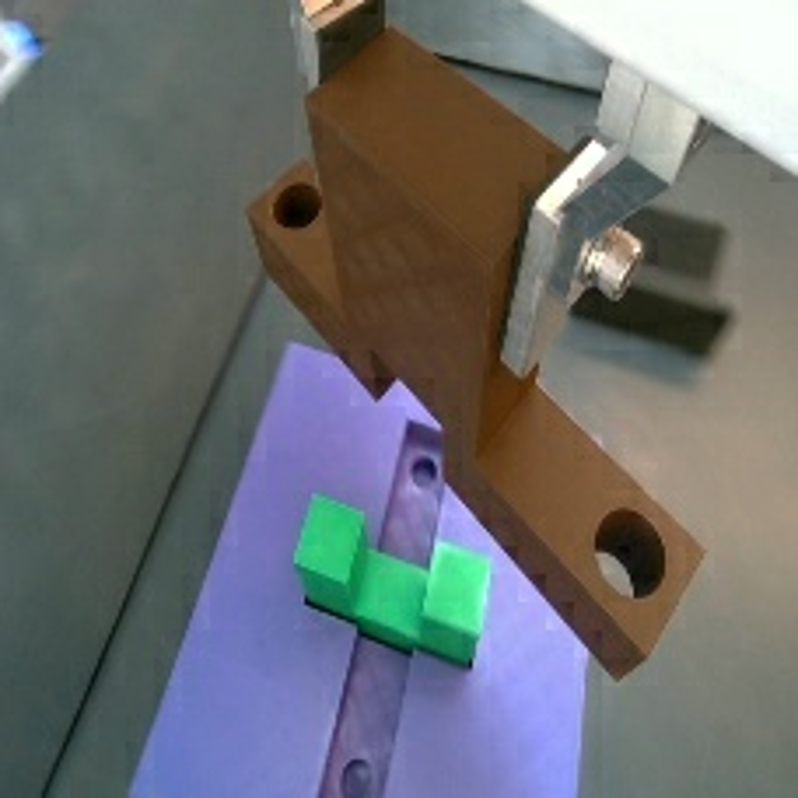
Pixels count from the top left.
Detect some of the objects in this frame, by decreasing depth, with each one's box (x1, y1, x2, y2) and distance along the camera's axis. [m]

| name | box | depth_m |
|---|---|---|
| green plastic block | [357, 550, 427, 651] | 0.322 |
| purple board | [133, 346, 584, 798] | 0.308 |
| green plastic block | [294, 494, 368, 616] | 0.289 |
| green plastic block | [420, 542, 490, 665] | 0.274 |

